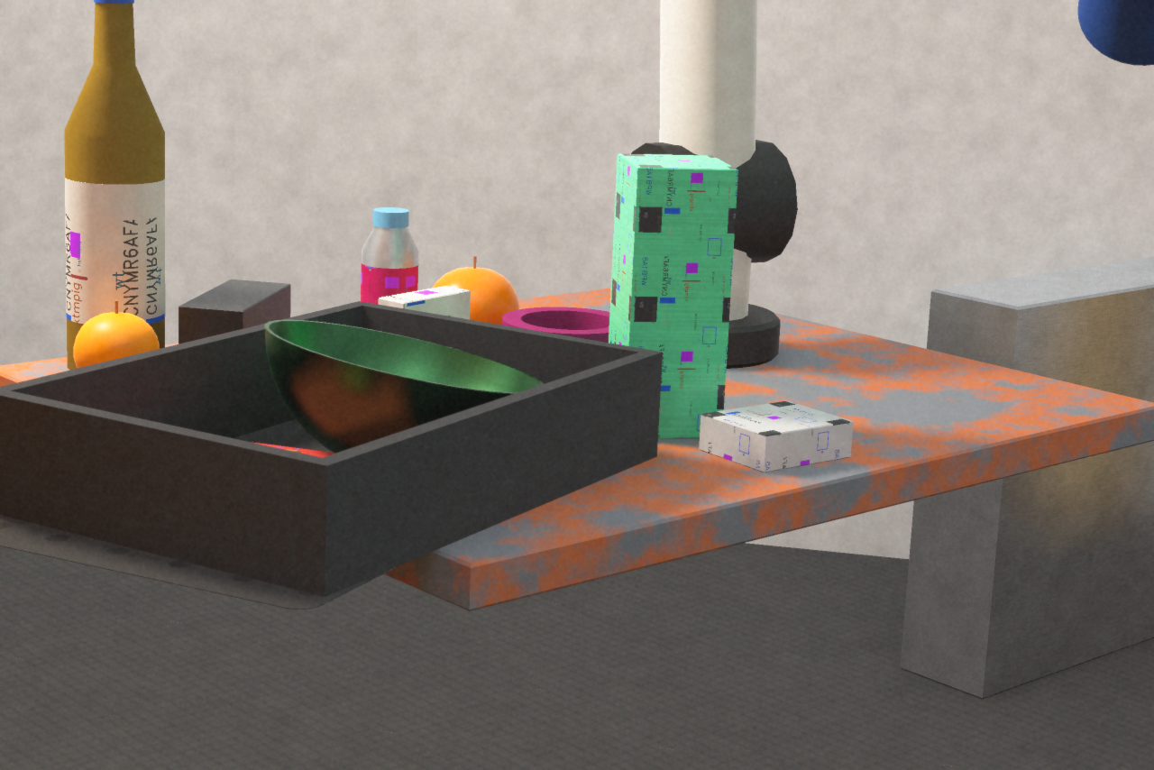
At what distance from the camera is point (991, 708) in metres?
3.201

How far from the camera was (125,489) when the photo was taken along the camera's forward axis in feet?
4.081

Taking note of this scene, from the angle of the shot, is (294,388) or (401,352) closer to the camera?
(294,388)

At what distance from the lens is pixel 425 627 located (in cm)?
343.8

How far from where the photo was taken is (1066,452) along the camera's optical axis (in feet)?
5.393

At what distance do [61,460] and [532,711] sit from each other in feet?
6.255

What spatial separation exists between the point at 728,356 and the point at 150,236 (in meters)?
0.480

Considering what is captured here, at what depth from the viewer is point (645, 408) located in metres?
1.473

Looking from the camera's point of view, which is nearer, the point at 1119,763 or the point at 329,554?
the point at 329,554

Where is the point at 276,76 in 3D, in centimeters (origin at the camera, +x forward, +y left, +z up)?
(393.2, 55.1, 56.6)

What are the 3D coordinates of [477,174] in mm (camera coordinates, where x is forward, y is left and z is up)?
(3899, 181, 383)

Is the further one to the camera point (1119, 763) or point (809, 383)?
point (1119, 763)

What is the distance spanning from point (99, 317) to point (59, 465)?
1.154 feet

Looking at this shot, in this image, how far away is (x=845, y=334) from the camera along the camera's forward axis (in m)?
1.941

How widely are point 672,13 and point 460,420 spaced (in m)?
0.610

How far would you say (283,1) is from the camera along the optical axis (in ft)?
12.790

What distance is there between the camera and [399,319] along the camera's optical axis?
1579 millimetres
